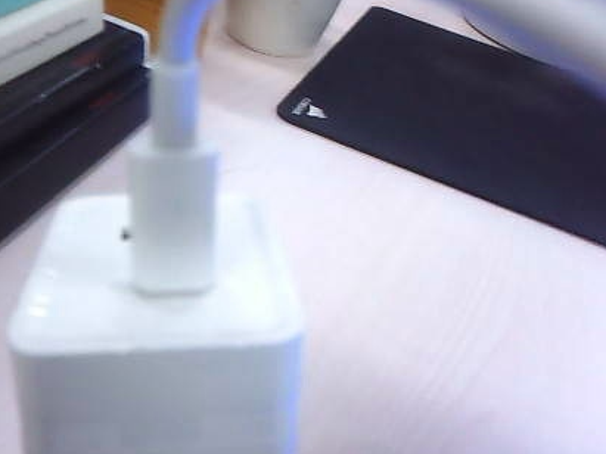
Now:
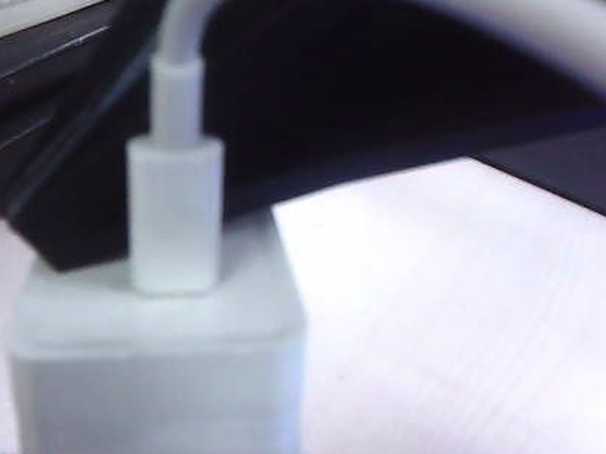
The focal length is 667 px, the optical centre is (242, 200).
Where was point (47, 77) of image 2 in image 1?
[14, 134]
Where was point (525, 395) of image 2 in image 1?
[452, 398]
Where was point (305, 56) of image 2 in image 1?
moved
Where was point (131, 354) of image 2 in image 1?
moved
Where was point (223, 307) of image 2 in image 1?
moved
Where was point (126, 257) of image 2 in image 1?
moved
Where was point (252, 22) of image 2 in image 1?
moved
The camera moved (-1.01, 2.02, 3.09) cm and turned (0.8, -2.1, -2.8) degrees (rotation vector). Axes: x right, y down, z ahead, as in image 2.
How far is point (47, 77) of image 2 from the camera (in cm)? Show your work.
Same point in image 1: (14, 134)
Lens distortion: small
Corrected for the turn = (14, 134) rotated by (-0.8, 2.1, 2.8) degrees = (44, 134)
Disparity in y = 134 - 77 = 57 px
Pixels from centre = 134 - 200 = -66 px
Depth = (focal length * move down - pixels from centre * move ahead) / disparity = (667 * 2.02 - (-66) * 3.09) / 57 = (1347.34 - (-203.94)) / 57 = 1551.28 / 57 = 27.2 cm
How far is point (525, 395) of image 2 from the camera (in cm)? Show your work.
Same point in image 1: (452, 398)
Lens distortion: small
Corrected for the turn = (452, 398) rotated by (-0.8, 2.1, 2.8) degrees = (470, 421)
Disparity in x = 470 - 525 = -55 px
Pixels from centre = 470 - 242 = 228 px
Depth = (focal length * move right - pixels from centre * move ahead) / disparity = (667 * (-1.01) - 228 * 3.09) / (-55) = (-673.67 - 704.52) / (-55) = -1378.19 / (-55) = 25.1 cm
